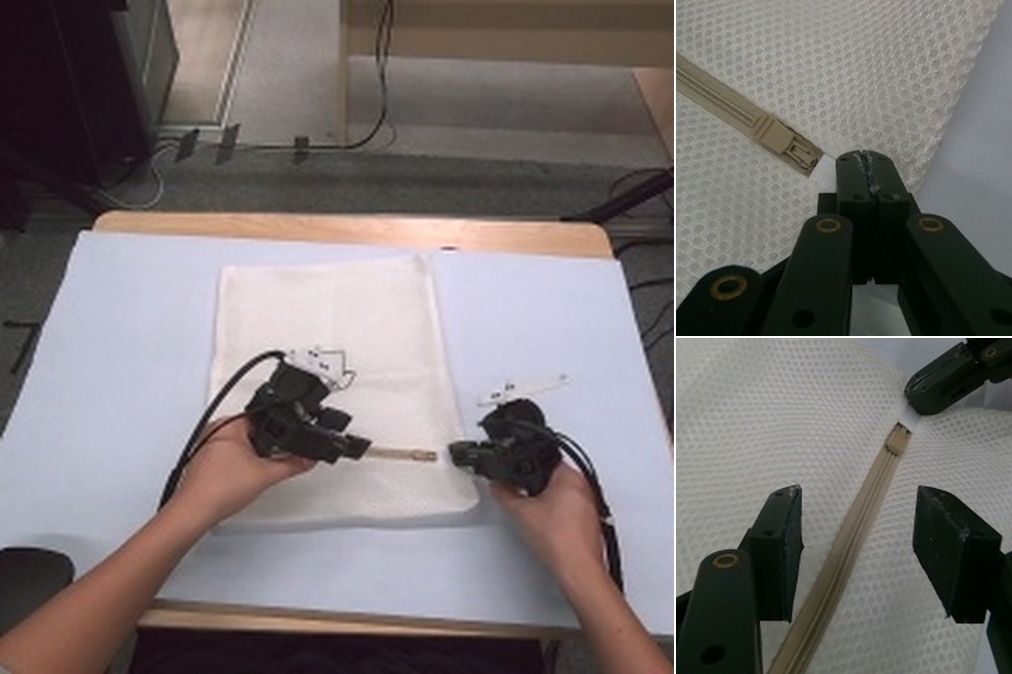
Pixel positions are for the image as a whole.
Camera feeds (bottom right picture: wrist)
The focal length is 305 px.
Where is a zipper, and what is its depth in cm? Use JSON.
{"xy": [868, 499], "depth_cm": 15.9}
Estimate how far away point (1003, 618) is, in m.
0.069
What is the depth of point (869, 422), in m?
0.181
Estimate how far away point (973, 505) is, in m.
0.169
